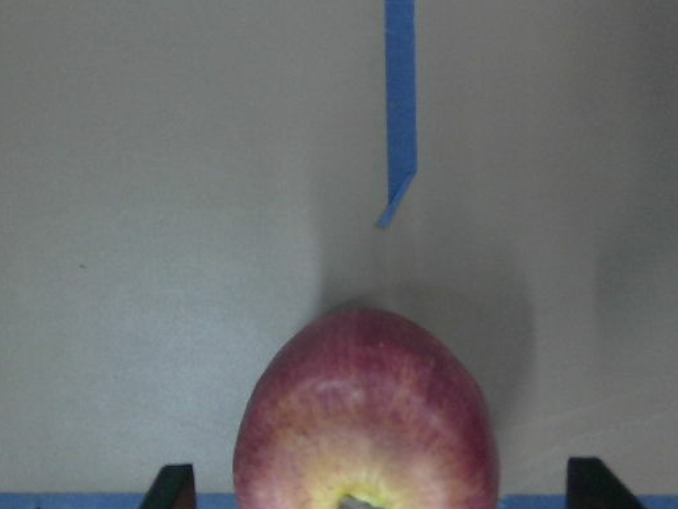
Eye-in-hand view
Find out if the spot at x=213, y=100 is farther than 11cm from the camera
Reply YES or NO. YES
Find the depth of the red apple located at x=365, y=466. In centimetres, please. 15.4
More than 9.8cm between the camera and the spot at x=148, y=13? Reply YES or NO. YES
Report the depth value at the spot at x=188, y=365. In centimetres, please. 21.6
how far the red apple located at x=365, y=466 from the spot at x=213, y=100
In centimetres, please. 12.9
